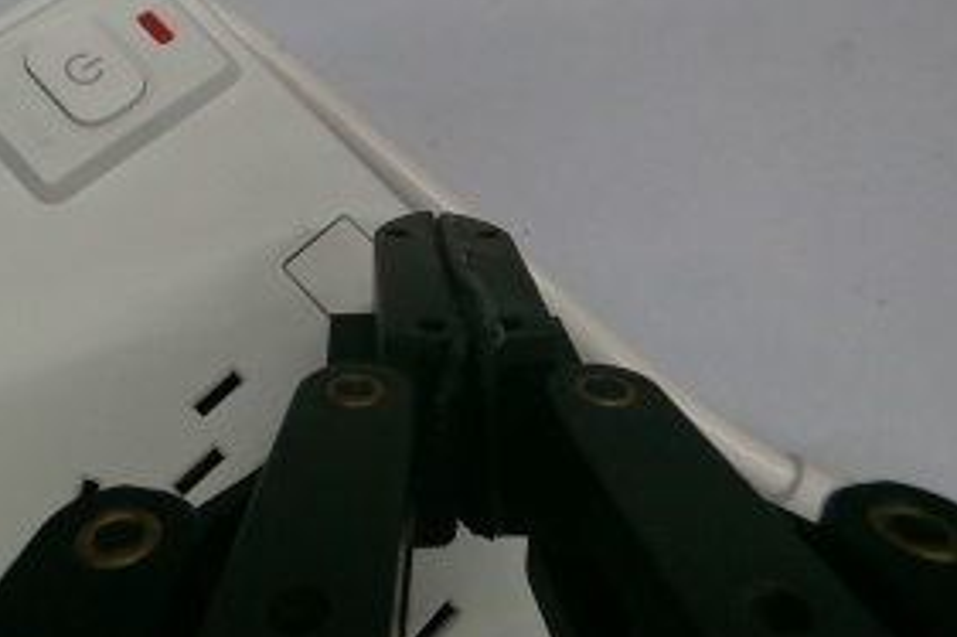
point-to-point distance the power button at pixel 86,76–the power strip at pixel 15,274 (centimetres):
3.3
the power button grip opening (centimetres):
1.3
camera-to-power strip distance (centimetres):
10.6
